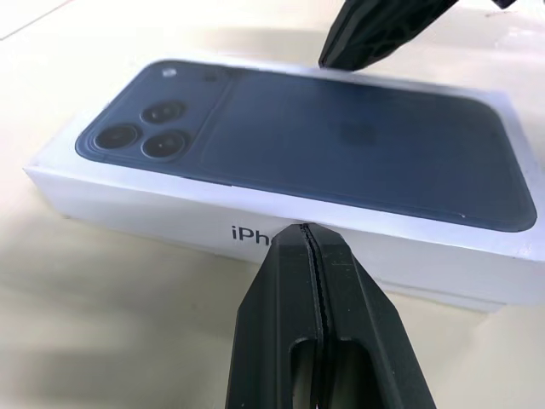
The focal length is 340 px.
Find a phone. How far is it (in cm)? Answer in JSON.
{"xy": [165, 119], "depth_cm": 12.5}
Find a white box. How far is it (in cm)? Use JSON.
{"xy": [464, 266], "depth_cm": 9.6}
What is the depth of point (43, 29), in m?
0.229
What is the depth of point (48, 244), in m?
0.128
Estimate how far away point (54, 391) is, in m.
0.100
